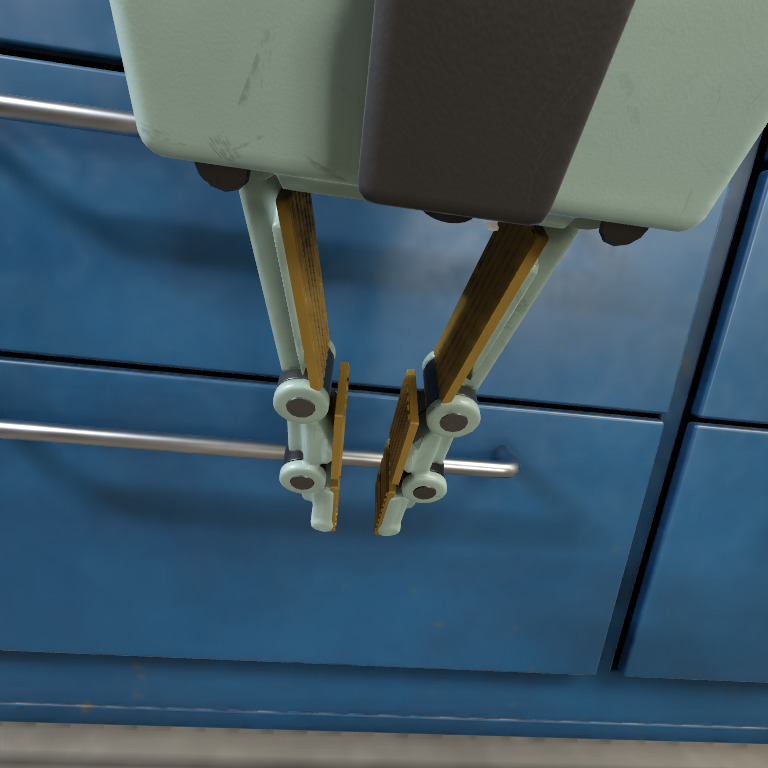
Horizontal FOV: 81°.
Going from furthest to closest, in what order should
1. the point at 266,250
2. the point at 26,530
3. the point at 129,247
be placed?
the point at 26,530 > the point at 129,247 > the point at 266,250

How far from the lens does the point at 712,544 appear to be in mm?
366

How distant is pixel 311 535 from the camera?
13.48 inches

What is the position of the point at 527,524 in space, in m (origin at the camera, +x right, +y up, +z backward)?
(0.112, -0.110, -0.351)

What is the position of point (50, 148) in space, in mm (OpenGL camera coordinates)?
(-199, 141, -269)

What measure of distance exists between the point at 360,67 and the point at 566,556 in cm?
37.4

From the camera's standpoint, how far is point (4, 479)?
12.49 inches

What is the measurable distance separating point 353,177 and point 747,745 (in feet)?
2.090

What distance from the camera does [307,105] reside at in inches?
3.15

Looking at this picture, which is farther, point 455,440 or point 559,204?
point 455,440

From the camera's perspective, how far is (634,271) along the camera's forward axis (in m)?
0.308

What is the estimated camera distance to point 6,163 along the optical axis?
27.0 centimetres

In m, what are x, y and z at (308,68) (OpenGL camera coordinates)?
(-0.013, 0.053, -0.076)

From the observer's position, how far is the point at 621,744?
42.5 centimetres

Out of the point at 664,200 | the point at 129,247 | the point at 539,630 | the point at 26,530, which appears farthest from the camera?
the point at 539,630

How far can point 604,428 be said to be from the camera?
1.101 ft

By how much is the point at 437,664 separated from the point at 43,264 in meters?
0.417

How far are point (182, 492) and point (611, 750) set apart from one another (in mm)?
452

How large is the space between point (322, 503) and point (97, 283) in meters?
0.210

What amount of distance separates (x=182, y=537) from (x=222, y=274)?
196 mm

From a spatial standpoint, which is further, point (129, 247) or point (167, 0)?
point (129, 247)

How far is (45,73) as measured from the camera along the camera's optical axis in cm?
26.0
